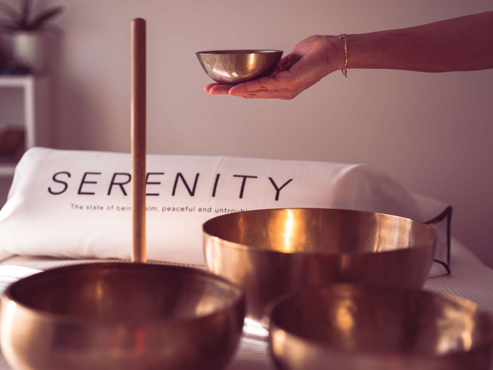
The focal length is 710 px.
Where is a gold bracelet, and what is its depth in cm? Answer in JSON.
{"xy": [346, 52], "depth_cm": 108.6}
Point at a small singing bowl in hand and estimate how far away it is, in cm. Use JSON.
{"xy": [238, 64], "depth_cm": 96.9}
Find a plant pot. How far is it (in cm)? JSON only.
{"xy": [30, 49], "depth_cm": 196.9}
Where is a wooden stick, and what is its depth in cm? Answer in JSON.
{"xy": [138, 140], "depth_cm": 70.5}
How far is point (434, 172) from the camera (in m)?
1.94
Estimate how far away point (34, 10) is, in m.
2.06
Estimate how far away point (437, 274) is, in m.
1.03
